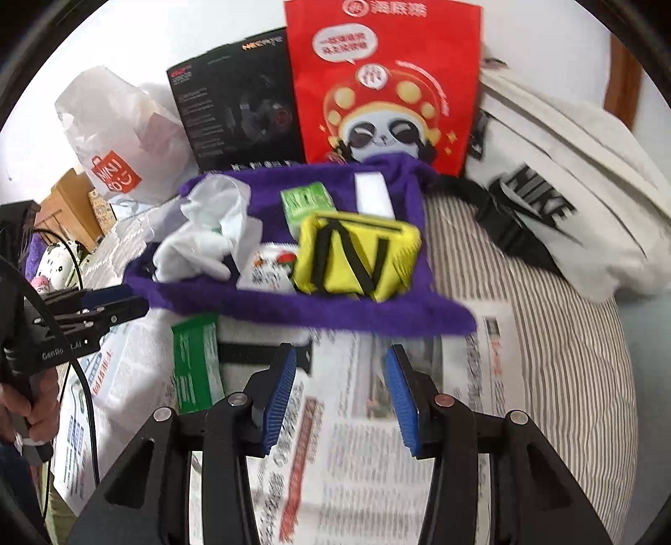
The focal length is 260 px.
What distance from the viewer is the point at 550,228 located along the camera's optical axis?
217 mm

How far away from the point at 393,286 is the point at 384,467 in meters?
0.14

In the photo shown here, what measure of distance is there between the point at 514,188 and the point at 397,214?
0.15 meters

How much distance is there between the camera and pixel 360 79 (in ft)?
0.79

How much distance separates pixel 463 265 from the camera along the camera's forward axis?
0.26 metres

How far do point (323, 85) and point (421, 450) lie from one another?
36.2 centimetres

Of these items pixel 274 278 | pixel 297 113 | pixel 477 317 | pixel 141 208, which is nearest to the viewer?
pixel 477 317

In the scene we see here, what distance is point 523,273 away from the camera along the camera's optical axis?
245mm

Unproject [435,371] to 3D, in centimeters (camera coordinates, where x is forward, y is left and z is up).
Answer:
(19.3, -7.8, -7.1)

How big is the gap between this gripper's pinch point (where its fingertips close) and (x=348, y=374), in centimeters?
7.9

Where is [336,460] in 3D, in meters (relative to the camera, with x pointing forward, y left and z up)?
(0.157, 0.003, -0.129)

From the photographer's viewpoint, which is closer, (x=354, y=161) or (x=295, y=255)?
(x=295, y=255)

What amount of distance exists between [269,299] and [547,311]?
0.28 meters

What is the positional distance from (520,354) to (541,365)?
2.9 centimetres

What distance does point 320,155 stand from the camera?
341 millimetres

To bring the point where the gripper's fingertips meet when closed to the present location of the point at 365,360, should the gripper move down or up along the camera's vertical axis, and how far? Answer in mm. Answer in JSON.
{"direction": "down", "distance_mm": 26}

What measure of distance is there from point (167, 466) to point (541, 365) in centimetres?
27.5

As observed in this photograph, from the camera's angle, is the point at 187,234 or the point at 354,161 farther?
the point at 354,161

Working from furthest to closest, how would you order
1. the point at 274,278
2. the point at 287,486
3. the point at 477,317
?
the point at 274,278
the point at 477,317
the point at 287,486

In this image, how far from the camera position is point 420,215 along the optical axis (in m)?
0.25

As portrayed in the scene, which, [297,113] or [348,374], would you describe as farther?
[297,113]

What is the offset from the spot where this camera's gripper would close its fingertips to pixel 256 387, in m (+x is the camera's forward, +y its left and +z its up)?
(-0.046, 0.031, 0.000)

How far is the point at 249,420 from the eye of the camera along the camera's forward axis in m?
0.07

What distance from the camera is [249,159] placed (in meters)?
0.37

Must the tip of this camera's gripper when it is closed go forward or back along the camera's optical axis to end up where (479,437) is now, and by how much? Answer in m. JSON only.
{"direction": "back", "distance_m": 0.067}

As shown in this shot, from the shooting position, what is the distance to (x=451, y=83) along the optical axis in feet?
0.70

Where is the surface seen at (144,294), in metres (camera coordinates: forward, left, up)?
(0.238, 0.230, -0.012)
